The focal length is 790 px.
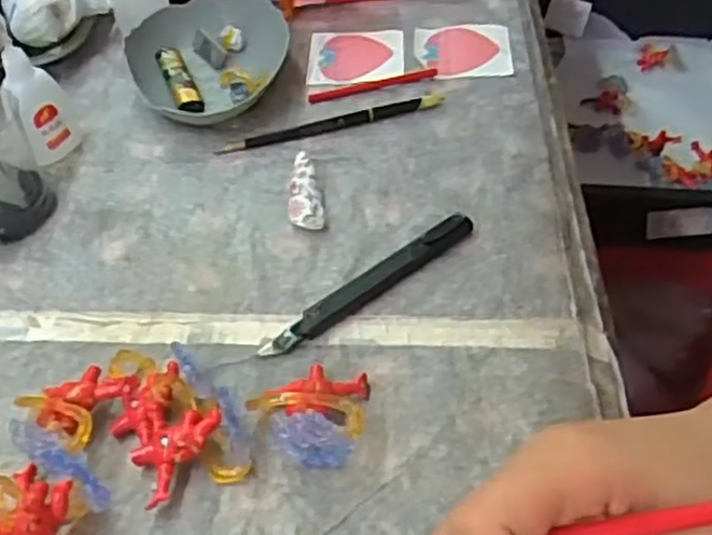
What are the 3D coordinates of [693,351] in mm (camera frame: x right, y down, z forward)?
(415, 101, 1012)

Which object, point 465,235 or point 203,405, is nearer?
point 203,405

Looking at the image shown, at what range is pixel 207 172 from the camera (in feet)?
1.70

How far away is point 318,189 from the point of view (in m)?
0.49

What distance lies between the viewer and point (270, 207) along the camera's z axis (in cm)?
49.1

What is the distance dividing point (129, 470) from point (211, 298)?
11.0cm

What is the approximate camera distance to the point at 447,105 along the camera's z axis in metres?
0.55

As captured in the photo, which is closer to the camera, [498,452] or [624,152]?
[498,452]

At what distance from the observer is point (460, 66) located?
58.2cm

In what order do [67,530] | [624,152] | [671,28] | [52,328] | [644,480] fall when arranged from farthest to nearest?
[671,28] > [624,152] > [52,328] > [67,530] > [644,480]

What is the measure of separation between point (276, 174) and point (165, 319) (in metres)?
0.13

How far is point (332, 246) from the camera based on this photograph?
46.4 cm

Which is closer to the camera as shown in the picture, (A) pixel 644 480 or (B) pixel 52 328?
(A) pixel 644 480

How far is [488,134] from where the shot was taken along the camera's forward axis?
1.738 feet

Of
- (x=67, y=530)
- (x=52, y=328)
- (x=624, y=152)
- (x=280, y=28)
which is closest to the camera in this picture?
(x=67, y=530)

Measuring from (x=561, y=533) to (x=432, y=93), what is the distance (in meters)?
0.39

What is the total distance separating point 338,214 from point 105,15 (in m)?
0.30

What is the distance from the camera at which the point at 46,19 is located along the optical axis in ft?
1.91

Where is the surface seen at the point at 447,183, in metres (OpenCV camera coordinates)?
(0.057, -0.053, 0.499)

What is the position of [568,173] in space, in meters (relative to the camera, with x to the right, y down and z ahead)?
(0.139, -0.063, 0.526)

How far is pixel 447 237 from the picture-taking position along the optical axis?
17.89 inches

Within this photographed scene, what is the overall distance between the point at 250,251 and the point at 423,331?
0.12 meters

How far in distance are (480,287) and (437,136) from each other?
0.453ft
